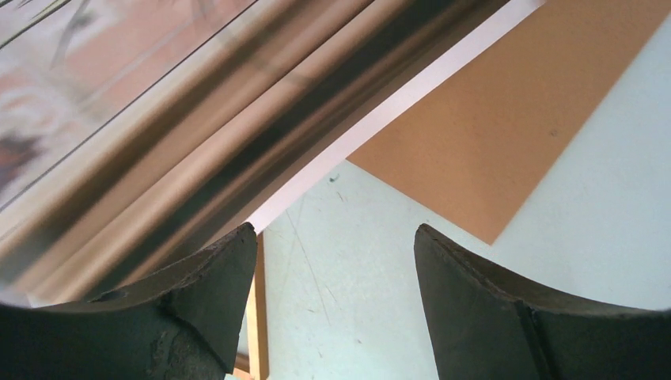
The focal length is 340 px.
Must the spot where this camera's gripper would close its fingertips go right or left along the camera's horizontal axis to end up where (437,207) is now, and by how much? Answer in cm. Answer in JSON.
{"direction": "right", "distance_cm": 8.9}

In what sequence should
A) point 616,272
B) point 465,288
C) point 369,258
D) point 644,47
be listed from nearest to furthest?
point 465,288
point 644,47
point 616,272
point 369,258

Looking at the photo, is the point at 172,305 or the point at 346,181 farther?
the point at 346,181

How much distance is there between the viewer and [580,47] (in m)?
0.234

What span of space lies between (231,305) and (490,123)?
0.780 feet

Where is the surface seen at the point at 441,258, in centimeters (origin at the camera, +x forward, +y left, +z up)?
(11.0, -3.3, -2.2)

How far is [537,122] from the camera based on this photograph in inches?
10.03

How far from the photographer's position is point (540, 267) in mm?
281

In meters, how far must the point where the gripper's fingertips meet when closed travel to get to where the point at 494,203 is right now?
0.186

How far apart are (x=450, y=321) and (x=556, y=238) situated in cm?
22.0

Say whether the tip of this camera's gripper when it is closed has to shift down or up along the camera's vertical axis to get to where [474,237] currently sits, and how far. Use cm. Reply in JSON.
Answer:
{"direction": "down", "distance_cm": 2.5}

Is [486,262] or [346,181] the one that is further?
[346,181]

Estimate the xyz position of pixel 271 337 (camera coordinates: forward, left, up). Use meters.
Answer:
(0.426, 0.084, -0.185)

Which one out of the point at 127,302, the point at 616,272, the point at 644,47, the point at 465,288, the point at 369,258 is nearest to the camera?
the point at 127,302

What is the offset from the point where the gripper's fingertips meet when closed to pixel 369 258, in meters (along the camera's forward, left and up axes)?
(0.194, -0.033, -0.052)

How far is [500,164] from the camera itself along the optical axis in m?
0.272

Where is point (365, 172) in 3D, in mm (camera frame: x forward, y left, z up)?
(323, -25, 16)

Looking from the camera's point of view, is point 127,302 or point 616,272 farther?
point 616,272

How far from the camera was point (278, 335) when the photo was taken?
421 millimetres

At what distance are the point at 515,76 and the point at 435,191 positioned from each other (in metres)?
0.109

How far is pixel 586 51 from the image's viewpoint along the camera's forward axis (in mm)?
233

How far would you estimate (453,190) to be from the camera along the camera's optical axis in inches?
11.48

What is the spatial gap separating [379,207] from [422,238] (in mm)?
189

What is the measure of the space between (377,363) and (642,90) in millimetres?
337

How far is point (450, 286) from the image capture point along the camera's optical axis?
10.2 cm

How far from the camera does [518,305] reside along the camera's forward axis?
6.5cm

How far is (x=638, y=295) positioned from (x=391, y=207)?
201mm
